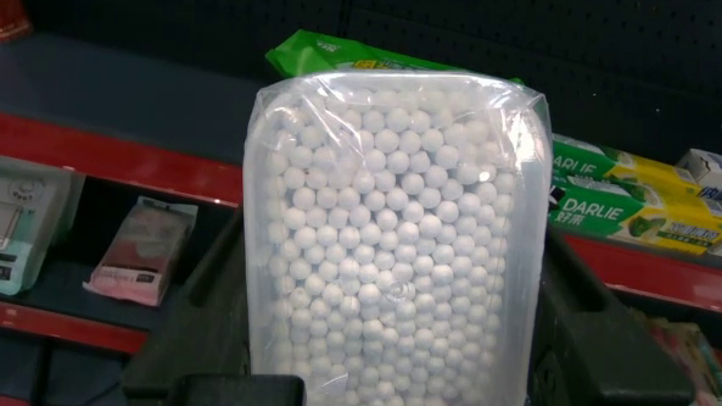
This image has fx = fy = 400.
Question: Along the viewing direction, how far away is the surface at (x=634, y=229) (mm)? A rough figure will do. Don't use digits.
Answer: three hundred eighty-two millimetres

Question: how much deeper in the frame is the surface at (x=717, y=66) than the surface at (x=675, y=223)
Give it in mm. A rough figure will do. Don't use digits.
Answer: one hundred ninety-three millimetres

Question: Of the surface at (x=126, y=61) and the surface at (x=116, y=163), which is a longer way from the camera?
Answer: the surface at (x=126, y=61)

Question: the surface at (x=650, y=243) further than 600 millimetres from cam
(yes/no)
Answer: no

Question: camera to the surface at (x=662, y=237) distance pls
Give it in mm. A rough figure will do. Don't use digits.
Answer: three hundred eighty-six millimetres

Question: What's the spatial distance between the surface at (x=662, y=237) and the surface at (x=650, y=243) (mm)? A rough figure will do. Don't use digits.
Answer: eleven millimetres

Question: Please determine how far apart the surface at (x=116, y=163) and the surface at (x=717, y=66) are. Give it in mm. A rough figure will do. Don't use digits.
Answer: seven hundred sixty-four millimetres

